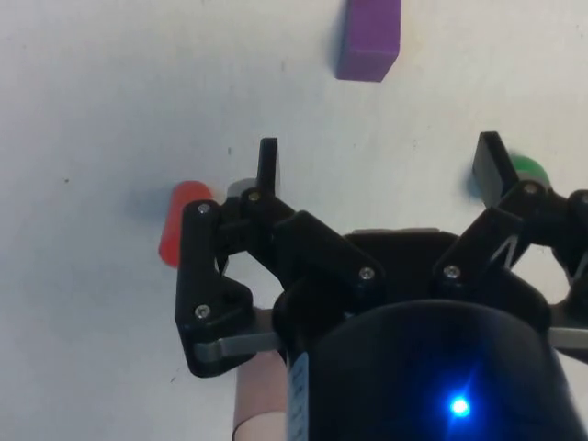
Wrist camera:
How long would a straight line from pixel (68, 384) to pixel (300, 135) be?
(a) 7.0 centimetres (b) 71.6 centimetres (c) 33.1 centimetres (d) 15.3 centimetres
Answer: c
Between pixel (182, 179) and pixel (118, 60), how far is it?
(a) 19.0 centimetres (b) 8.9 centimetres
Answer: b
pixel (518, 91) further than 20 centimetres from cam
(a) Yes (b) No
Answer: a
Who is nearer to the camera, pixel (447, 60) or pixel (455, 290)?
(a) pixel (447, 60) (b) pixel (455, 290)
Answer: b
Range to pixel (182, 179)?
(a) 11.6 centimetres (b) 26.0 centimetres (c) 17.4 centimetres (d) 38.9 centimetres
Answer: d
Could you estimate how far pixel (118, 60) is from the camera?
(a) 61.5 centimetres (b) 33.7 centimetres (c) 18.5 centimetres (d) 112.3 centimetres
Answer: b
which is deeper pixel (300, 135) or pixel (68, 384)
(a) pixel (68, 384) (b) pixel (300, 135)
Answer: a
